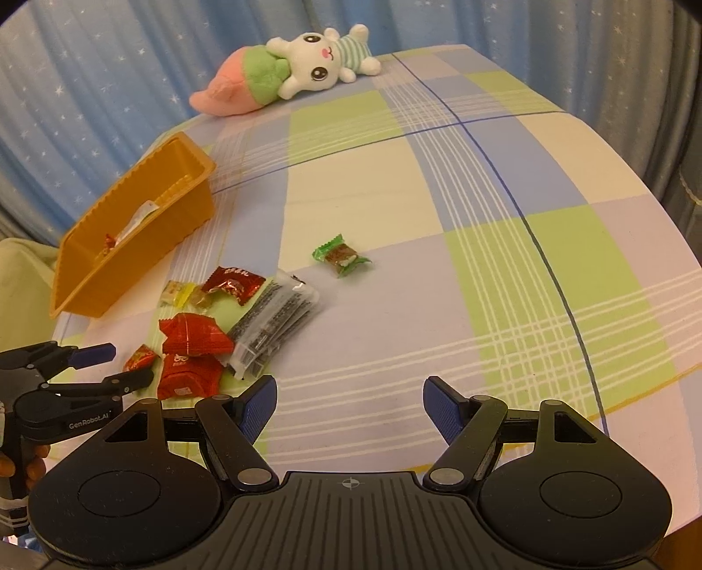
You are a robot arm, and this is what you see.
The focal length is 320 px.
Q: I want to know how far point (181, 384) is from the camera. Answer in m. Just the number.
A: 0.225
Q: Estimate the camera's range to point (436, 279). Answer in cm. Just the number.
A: 23.9
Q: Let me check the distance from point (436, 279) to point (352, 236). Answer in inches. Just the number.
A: 3.4
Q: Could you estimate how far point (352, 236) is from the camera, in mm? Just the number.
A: 285
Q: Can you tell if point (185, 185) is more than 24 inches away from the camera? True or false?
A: false
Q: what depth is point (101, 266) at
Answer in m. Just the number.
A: 0.277
